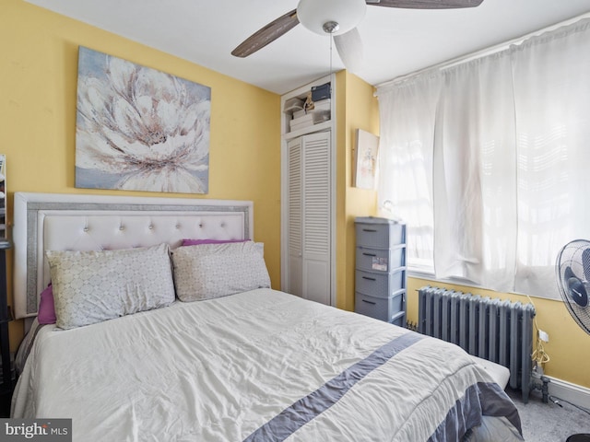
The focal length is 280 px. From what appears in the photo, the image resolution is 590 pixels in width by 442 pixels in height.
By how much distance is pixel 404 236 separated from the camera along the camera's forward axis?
98.4 inches

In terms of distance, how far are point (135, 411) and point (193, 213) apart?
1659mm

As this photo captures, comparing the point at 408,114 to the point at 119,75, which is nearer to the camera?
the point at 119,75

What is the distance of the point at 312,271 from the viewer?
2711mm

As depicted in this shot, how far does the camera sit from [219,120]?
99.7 inches

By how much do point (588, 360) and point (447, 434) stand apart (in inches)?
64.0

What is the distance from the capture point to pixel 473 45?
6.88 ft

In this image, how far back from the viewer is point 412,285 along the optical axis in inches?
103

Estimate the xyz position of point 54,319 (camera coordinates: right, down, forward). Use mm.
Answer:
(-1298, 531, 1492)

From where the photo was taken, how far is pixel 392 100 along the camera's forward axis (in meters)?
2.64

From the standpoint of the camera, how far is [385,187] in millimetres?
2686

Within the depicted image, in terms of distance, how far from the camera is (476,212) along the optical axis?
217 centimetres

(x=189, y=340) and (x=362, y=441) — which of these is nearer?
(x=362, y=441)

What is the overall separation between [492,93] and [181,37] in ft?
7.70

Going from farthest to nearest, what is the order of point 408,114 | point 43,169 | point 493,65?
point 408,114 > point 493,65 > point 43,169

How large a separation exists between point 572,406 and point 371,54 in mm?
2845

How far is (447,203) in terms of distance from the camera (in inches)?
90.0

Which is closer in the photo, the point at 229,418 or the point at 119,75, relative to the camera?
the point at 229,418

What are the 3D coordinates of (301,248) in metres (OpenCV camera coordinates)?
(0.07, 0.27, 2.79)

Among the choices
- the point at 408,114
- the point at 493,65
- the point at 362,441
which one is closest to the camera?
the point at 362,441

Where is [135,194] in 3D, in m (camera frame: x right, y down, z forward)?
(-1.20, -0.20, 2.08)

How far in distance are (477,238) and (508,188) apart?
426 mm

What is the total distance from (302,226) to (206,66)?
5.52ft
